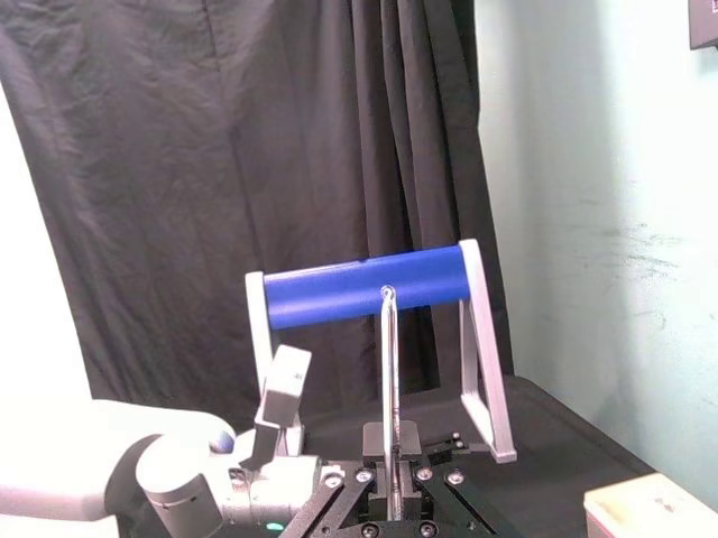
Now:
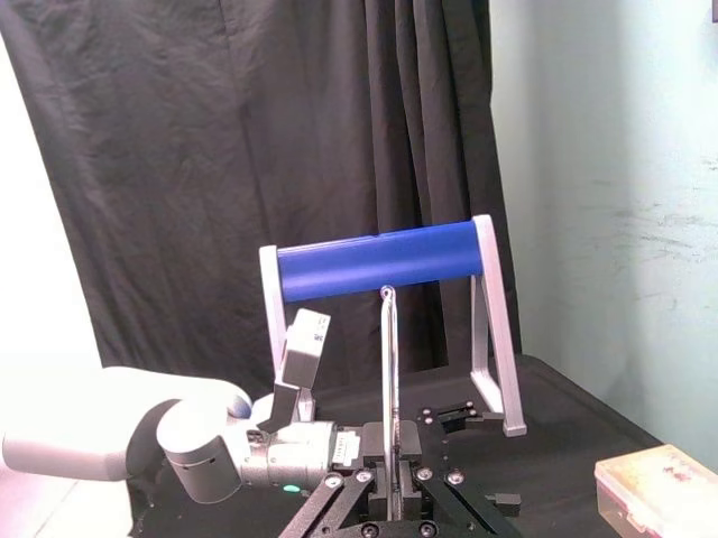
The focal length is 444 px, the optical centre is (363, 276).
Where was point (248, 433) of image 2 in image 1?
[230, 471]
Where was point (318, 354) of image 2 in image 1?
[298, 392]
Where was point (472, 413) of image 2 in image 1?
[459, 444]
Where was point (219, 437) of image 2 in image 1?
[200, 475]
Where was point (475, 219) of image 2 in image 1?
[461, 243]
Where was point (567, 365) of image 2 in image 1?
[560, 383]
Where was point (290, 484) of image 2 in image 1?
[273, 522]
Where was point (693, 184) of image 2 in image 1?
[678, 205]
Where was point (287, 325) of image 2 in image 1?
[274, 352]
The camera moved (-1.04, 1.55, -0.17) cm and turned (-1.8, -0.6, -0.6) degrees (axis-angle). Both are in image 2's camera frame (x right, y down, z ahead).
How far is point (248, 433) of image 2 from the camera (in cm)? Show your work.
Match in image 1: (230, 471)
Lens distortion: small
With the camera's turn undone = (230, 471) rotated by (1.8, 0.6, 0.6) degrees = (235, 453)
Shift in y = 453 - 433 = 20 px
Pixels from centre = 453 - 276 = 177 px
Depth = (focal length * move down - pixels from centre * move ahead) / shift = (444 * 1.55 - 177 * (-0.17)) / 20 = (688.2 - (-30.09)) / 20 = 718.29 / 20 = 35.9 cm
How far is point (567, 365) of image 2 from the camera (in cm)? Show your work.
Match in image 1: (560, 383)
Lens distortion: small
With the camera's turn undone = (560, 383) rotated by (1.8, 0.6, 0.6) degrees = (563, 371)
Shift in y = 371 - 365 = 6 px, too small to triangulate
Depth: about 120.6 cm
